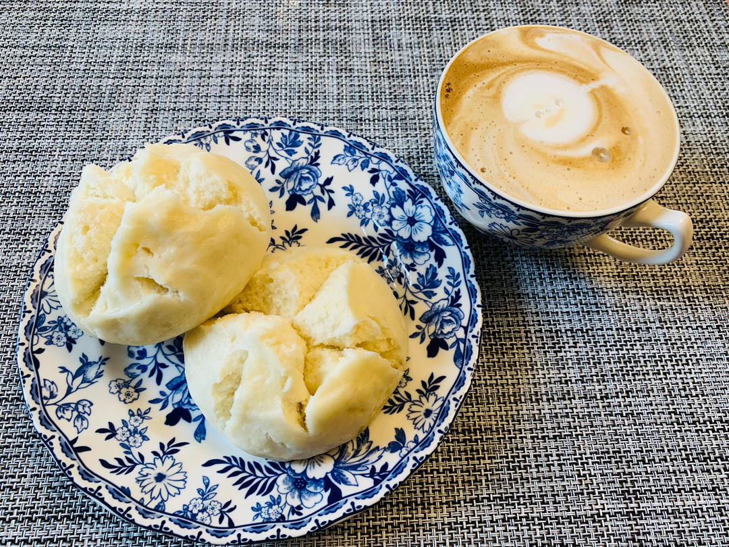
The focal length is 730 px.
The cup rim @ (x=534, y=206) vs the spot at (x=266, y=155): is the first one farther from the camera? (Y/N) N
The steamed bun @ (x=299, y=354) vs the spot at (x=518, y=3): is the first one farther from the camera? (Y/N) N
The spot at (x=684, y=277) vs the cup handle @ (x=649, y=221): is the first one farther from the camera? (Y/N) Y
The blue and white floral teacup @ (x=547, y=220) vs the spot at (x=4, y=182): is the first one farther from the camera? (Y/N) N
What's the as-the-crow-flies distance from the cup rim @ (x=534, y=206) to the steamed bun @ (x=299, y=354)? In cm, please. 10.9 centimetres
